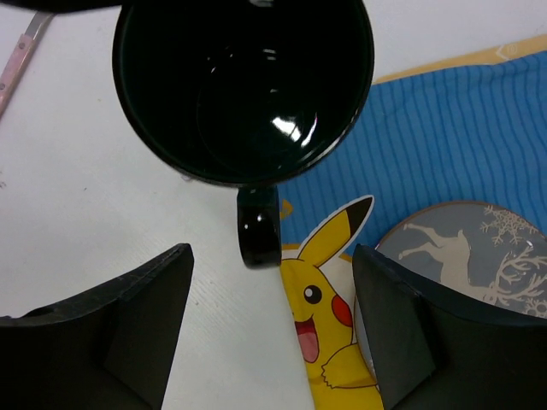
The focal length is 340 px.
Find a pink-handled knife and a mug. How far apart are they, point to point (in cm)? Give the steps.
Pink-handled knife: pixel (20, 59), depth: about 34.0 cm
Mug: pixel (240, 91), depth: about 17.7 cm
Offset in the image plane: about 25.6 cm
Depth offset = 34.0 - 17.7 = 16.3 cm
Straight-line distance = sqrt(offset in the image plane^2 + depth offset^2) = sqrt(25.6^2 + 16.3^2) = 30.3 cm
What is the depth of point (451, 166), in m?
0.34
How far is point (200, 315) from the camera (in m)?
0.33
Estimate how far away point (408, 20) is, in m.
0.35
